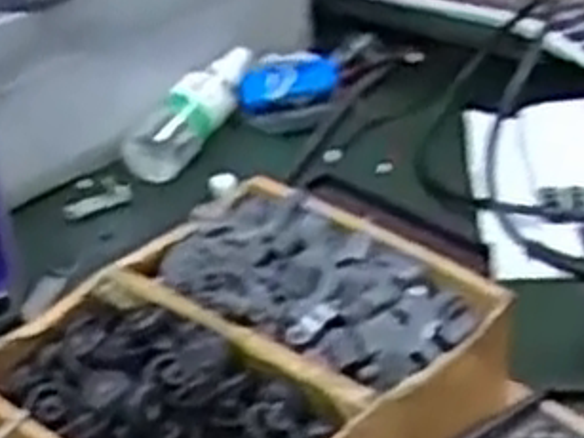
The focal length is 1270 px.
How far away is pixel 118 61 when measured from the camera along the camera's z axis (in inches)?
35.56

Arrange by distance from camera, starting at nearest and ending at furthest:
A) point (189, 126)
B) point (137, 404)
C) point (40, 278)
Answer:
point (137, 404)
point (40, 278)
point (189, 126)

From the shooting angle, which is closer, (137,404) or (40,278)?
(137,404)

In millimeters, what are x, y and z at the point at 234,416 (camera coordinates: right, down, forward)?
(-24, 84, 536)

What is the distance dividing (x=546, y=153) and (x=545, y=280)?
0.215 meters

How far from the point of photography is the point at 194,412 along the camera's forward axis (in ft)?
1.743

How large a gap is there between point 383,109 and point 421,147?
60 millimetres

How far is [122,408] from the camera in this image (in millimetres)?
529

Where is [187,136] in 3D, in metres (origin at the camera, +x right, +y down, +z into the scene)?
(-0.071, -0.055, 0.850)

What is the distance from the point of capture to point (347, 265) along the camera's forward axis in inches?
24.41

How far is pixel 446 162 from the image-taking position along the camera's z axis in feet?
2.759

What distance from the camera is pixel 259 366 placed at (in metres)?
0.564

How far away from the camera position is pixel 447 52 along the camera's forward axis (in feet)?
3.332

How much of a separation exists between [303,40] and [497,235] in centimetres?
33.6

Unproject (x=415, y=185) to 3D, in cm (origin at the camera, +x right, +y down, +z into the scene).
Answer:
(7.6, -2.0, 80.9)

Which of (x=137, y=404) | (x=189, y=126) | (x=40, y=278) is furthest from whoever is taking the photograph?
(x=189, y=126)

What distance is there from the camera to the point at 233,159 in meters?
0.882

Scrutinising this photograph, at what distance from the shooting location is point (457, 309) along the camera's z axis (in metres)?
0.598

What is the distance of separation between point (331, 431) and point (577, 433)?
134 mm

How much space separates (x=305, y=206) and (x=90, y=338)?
0.130 m

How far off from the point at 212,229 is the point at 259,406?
0.456 ft
